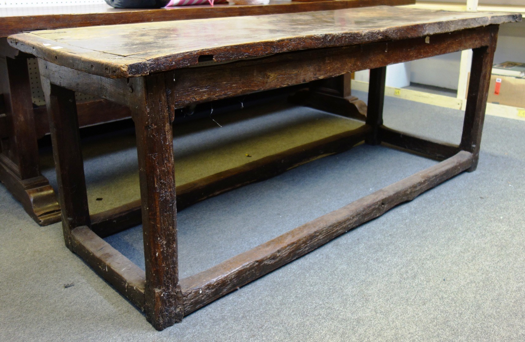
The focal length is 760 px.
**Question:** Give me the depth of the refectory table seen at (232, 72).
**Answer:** Roughly 274.2 centimetres.

